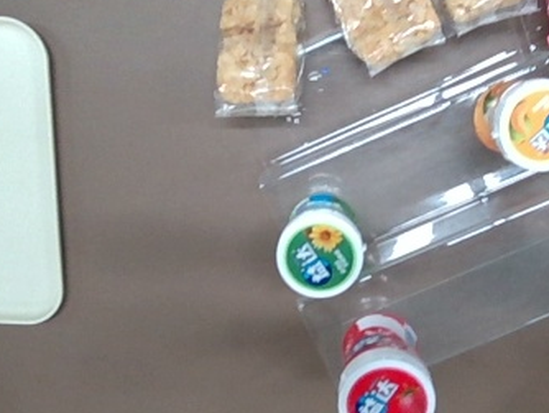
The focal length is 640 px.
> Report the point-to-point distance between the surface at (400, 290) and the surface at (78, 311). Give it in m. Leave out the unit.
0.297
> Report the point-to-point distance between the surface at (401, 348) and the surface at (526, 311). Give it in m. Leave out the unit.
0.251
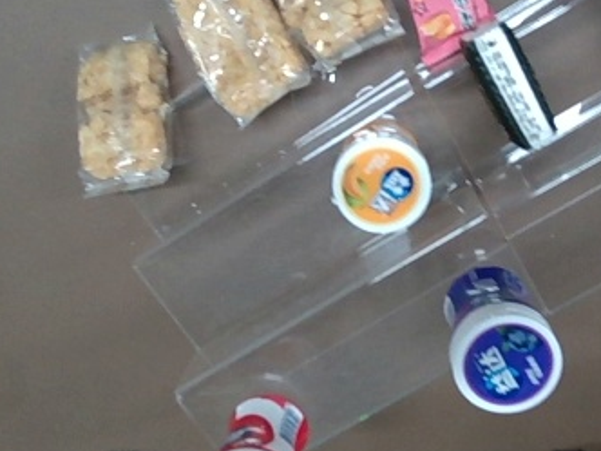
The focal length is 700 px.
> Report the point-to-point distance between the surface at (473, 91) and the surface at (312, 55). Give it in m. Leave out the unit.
0.128
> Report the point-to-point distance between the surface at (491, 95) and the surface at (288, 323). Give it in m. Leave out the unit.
0.277
